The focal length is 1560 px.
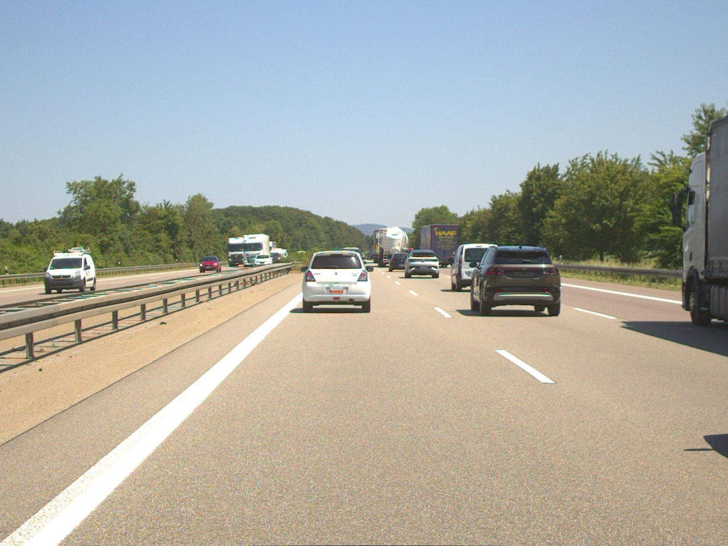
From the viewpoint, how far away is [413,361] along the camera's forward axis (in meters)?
21.3

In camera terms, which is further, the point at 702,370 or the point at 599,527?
the point at 702,370

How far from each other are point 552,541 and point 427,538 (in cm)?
66

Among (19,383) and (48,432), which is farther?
(19,383)

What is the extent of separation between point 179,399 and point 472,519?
7.42m

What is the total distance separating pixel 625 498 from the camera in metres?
9.74

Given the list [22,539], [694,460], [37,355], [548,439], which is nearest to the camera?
[22,539]

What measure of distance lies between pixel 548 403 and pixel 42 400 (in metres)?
5.11

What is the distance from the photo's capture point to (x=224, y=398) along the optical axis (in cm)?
1597

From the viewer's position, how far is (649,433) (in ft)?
43.0

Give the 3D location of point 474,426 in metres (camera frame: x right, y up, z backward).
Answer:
(0.96, -1.32, -13.57)

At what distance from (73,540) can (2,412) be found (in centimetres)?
625

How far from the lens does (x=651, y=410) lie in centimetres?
1500

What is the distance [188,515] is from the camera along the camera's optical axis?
357 inches

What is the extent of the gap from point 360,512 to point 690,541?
77.9 inches

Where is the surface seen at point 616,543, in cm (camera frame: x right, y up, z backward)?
(131, -139, -808)

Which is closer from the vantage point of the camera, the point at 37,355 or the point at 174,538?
the point at 174,538

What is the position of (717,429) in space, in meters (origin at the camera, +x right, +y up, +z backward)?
(3.05, -1.34, -13.43)

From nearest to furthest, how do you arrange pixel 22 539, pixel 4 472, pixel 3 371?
pixel 22 539, pixel 4 472, pixel 3 371

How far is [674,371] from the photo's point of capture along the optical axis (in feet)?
65.0

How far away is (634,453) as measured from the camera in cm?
1171

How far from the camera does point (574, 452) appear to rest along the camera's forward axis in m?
11.9

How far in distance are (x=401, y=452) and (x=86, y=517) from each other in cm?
317
